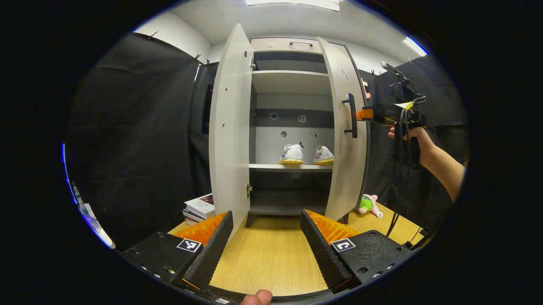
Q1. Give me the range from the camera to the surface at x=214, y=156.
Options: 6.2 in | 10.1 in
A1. 10.1 in

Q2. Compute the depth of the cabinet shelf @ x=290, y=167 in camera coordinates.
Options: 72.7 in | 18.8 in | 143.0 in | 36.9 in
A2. 18.8 in

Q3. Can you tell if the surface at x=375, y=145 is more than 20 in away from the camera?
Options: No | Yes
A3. Yes

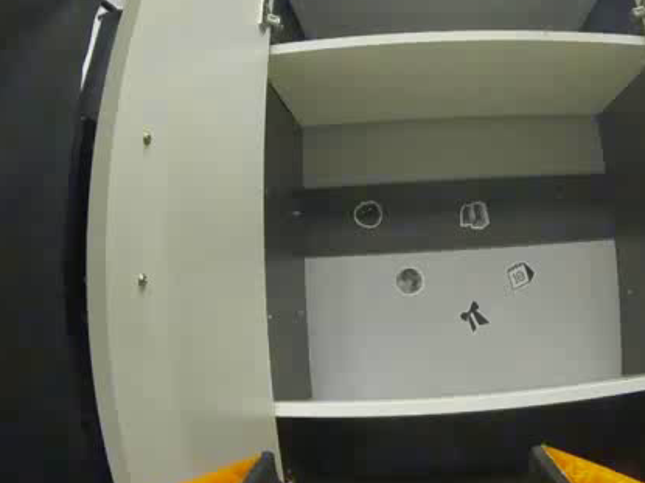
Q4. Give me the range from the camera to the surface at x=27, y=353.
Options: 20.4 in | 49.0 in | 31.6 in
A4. 31.6 in

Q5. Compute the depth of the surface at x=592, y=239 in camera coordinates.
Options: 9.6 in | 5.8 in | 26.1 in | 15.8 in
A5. 26.1 in

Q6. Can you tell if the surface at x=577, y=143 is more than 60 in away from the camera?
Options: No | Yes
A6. No

